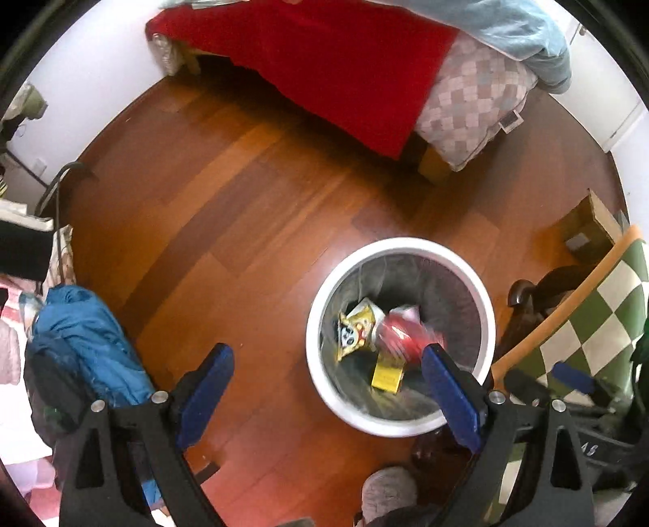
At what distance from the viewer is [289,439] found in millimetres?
465

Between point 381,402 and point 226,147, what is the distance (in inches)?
32.30

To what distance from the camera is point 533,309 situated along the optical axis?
0.46 m

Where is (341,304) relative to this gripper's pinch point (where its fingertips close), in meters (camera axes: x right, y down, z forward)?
(0.021, 0.008, 0.231)

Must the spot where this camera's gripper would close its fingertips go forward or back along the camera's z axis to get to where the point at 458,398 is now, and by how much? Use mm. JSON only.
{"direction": "back", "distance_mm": 53}

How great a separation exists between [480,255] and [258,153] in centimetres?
71.2

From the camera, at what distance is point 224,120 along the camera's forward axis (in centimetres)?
73.9

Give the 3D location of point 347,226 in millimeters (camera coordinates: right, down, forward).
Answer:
(50, -121, 608)

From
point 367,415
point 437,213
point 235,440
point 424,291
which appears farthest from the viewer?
point 437,213

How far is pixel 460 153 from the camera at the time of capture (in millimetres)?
418

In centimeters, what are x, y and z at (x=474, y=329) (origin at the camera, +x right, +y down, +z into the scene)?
(20.6, 7.6, 29.6)

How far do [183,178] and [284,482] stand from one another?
35.75 inches

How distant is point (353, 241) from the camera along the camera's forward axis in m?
0.60

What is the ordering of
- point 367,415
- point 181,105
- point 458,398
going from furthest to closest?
point 181,105 > point 367,415 > point 458,398

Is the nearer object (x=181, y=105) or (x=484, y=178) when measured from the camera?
(x=484, y=178)

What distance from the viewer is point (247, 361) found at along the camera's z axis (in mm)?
517

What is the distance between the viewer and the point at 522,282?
54.4 centimetres

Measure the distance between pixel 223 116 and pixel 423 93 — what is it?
73.6cm

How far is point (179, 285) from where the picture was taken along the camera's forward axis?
565mm

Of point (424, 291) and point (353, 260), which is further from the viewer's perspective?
point (424, 291)

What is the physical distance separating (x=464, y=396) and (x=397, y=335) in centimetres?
30.9

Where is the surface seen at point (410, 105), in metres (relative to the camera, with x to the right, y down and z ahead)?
(0.176, -0.356, 0.411)

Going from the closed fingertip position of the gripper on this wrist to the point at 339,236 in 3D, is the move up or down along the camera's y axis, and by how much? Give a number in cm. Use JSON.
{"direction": "up", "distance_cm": 12.9}

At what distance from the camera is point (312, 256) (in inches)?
23.06

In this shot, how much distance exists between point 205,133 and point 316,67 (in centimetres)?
49.1

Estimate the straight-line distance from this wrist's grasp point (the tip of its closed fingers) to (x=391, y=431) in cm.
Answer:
20.3
